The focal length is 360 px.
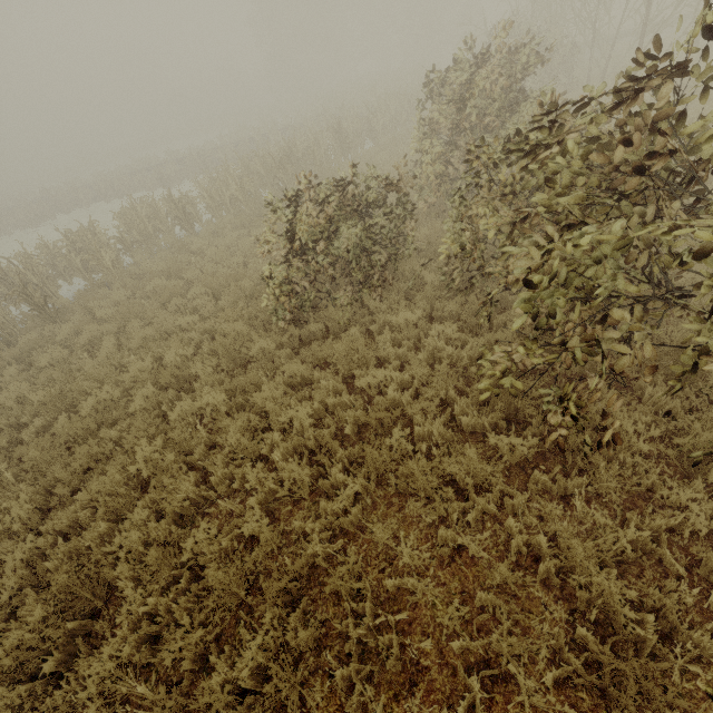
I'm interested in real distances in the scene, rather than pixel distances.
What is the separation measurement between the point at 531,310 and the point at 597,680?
3.07 metres

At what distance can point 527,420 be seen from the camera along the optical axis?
455 cm

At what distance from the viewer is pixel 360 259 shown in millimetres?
6535

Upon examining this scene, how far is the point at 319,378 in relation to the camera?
607 centimetres

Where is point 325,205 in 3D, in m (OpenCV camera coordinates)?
(-0.58, -2.84, 6.71)

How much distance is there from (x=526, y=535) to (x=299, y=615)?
2.47 meters

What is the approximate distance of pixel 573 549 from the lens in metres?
3.15

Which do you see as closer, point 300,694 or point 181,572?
point 300,694

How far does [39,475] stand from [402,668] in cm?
652

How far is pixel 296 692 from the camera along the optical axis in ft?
10.5

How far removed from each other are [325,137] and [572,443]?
19723mm

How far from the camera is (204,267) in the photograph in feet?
33.7

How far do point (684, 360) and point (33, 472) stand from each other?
9078mm

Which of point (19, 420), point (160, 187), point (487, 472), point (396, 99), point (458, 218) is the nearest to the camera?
point (487, 472)

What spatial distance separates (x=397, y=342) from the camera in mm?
6492

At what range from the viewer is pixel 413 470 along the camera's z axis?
3.97 metres

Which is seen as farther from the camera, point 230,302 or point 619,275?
point 230,302

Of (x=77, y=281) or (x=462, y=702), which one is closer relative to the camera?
(x=462, y=702)

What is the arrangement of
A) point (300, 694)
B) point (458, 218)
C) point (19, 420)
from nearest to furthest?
point (300, 694) < point (458, 218) < point (19, 420)

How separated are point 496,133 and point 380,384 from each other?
6.70 metres

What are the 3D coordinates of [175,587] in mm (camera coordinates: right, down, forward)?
(-2002, 2557, 3943)

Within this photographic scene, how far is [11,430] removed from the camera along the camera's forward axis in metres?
7.02
